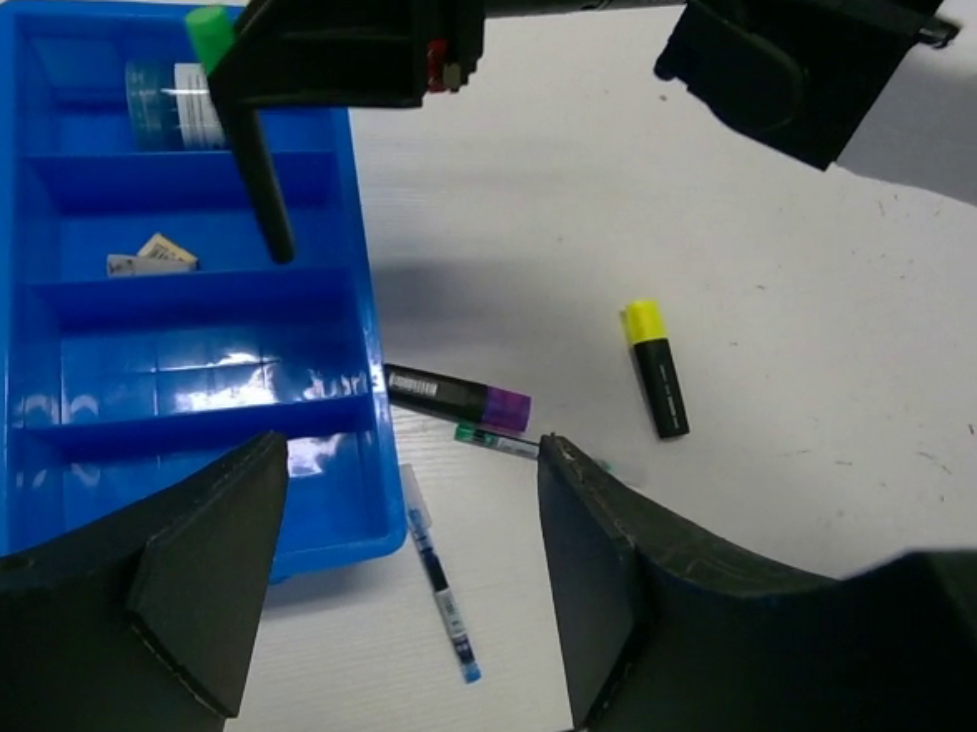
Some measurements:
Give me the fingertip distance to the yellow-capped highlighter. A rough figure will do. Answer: 15 in
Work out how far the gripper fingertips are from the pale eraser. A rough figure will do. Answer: 13 in
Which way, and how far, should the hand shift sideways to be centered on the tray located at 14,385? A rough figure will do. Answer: left by 8 in
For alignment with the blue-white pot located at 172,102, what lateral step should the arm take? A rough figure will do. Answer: left by 6 in
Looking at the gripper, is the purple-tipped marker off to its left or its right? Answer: right
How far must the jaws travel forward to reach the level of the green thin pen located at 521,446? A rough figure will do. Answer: 7 in
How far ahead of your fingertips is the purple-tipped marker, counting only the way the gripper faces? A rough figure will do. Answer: 7 in
